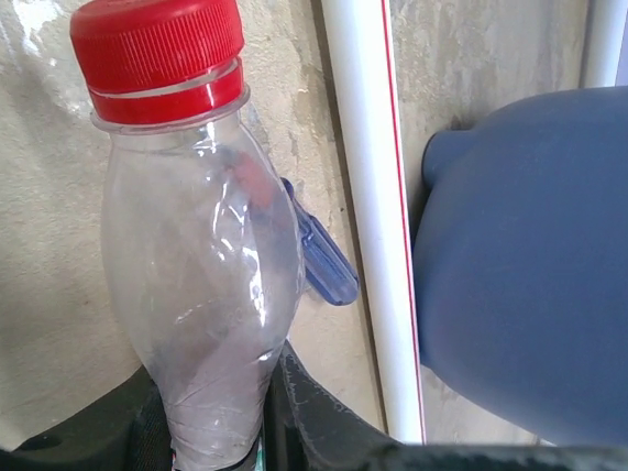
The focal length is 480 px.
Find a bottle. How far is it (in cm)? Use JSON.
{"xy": [199, 228], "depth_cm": 9.7}
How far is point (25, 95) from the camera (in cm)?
12.7
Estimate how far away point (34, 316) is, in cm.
14.4
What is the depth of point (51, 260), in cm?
14.3
